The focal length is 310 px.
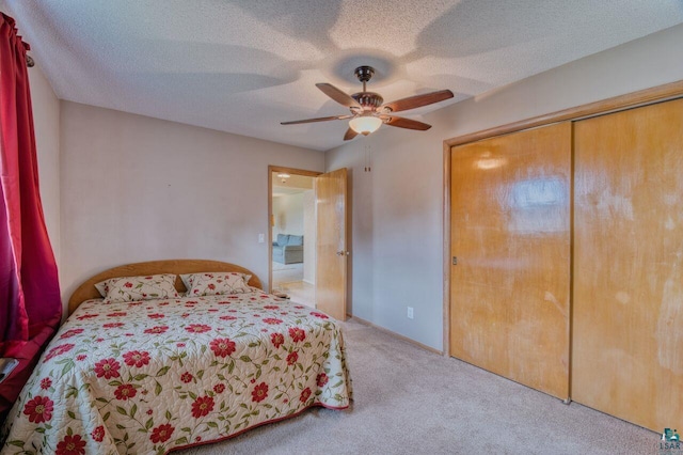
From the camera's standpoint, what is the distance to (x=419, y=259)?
3.20m

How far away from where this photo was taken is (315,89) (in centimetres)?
254

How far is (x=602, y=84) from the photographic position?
6.66 ft

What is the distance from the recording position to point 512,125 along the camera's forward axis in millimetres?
2461

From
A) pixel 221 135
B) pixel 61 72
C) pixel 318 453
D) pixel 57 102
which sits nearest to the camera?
pixel 318 453

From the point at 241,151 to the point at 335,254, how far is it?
70.8 inches

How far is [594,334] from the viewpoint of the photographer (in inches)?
83.0

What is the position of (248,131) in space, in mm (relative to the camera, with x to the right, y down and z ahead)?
(-1125, -1151, 3678)

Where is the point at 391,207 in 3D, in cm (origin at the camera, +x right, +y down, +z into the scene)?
(57, -23, 352)

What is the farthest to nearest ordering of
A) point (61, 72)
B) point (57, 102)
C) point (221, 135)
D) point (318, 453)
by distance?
point (221, 135), point (57, 102), point (61, 72), point (318, 453)

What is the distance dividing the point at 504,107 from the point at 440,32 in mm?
1058

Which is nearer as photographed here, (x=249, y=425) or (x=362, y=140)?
(x=249, y=425)

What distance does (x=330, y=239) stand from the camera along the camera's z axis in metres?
4.31

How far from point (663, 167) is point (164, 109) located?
393 centimetres

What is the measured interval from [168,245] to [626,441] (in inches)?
159

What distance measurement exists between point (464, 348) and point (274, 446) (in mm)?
1880

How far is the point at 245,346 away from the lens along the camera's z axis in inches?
73.9

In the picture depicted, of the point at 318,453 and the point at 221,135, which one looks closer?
the point at 318,453

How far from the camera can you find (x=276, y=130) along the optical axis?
3629 mm

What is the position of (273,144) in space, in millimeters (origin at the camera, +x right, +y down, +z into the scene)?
(-904, -1104, 4074)

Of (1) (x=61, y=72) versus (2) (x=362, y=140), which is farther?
(2) (x=362, y=140)

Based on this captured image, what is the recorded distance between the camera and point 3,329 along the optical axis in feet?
5.07

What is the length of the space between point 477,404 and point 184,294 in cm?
287
